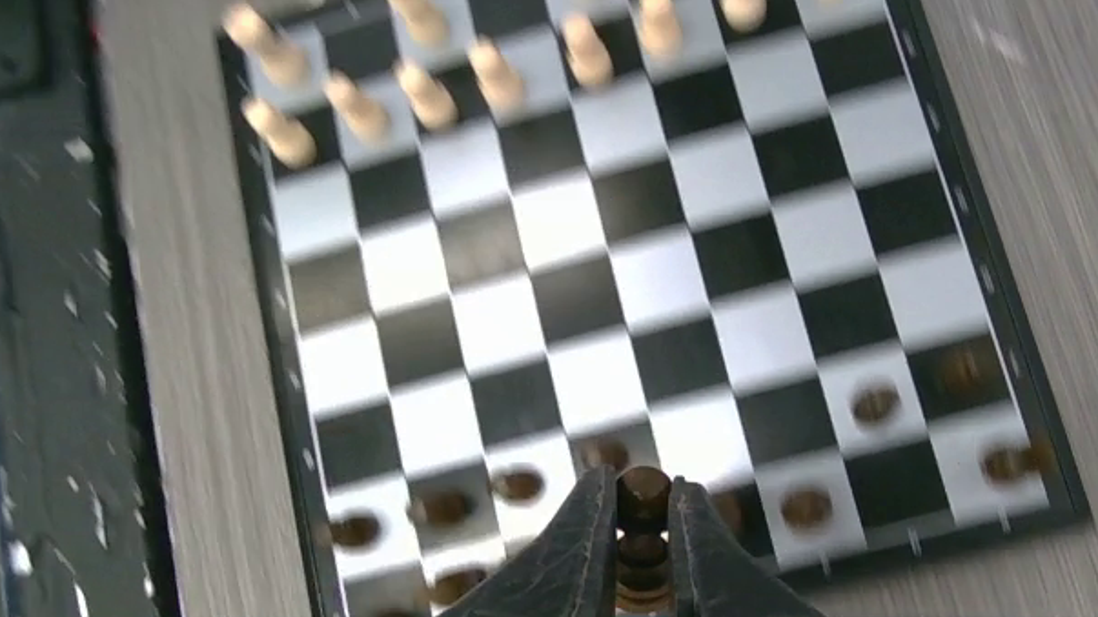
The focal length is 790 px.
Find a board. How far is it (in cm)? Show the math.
Pixel: (678, 253)
Opposite edges: (270, 332), (988, 212)
Size in pixels = sqrt((988 - 270)^2 + (332 - 212)^2) = 728 px
True size ≈ 28.0 cm
Distance from the camera = focal length * true size / size in pixels = 790 * 28.0 / 728 = 30.4 cm
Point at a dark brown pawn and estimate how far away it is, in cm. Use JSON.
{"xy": [805, 503], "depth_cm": 27.9}
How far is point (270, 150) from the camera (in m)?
0.320
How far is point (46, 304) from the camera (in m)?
0.338
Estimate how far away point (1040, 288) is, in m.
0.299
